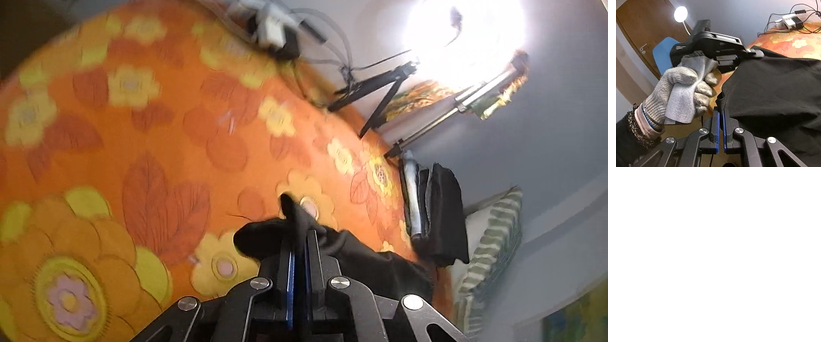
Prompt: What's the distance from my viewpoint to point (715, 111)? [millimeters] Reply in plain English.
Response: Point (715, 111) sits 113 millimeters from the camera.

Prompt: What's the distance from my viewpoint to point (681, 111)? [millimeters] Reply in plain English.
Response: Point (681, 111) sits 139 millimeters from the camera.

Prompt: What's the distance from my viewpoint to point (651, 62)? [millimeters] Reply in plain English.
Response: Point (651, 62) sits 1375 millimeters from the camera.

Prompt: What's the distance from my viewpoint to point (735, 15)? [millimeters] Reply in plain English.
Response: Point (735, 15) sits 800 millimeters from the camera.

